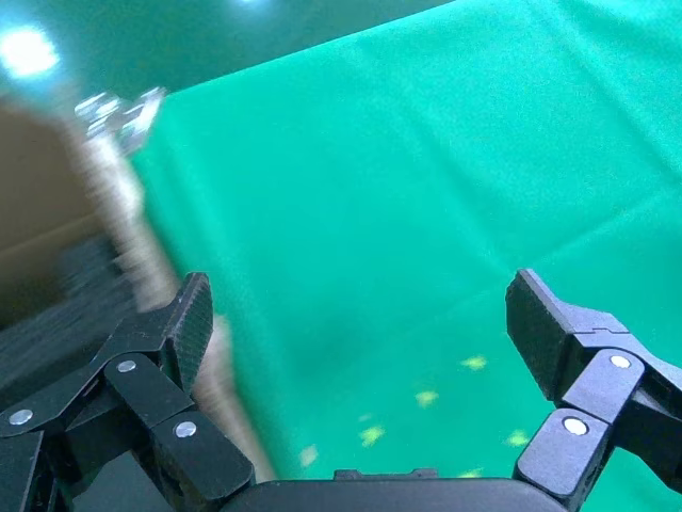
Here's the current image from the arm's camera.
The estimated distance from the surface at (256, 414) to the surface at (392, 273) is 18.2 cm.
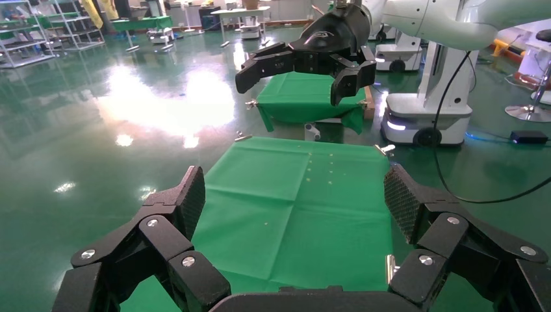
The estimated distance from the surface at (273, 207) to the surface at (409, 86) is 325.2 cm.
